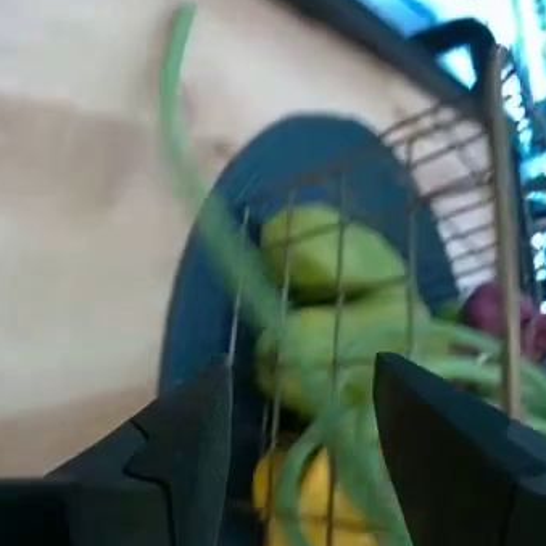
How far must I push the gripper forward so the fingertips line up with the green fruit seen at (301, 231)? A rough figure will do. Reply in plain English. About 150 millimetres along the axis.
